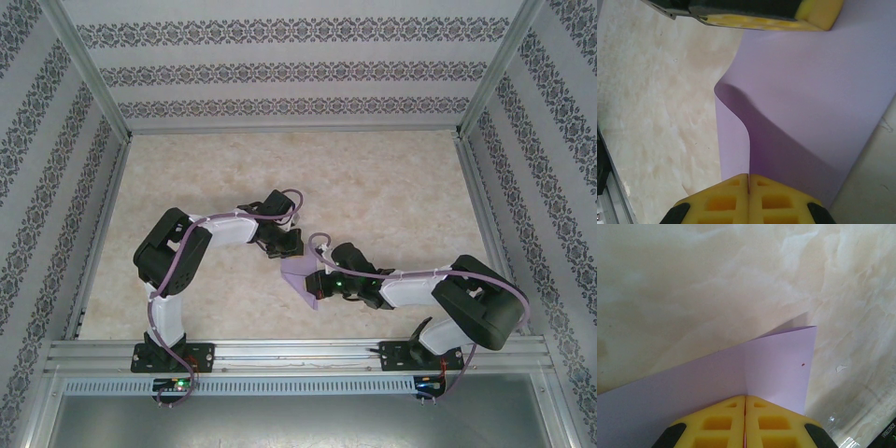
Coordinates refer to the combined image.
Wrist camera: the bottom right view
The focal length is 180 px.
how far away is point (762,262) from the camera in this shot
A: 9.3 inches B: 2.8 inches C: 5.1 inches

B

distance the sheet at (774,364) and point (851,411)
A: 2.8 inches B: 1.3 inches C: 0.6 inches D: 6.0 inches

D

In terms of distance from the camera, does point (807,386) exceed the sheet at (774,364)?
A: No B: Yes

B

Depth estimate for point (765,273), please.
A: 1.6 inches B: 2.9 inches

B

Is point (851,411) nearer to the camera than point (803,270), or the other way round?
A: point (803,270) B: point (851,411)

A

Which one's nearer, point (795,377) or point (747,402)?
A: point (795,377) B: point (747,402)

B

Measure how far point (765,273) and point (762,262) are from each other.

0.2 inches

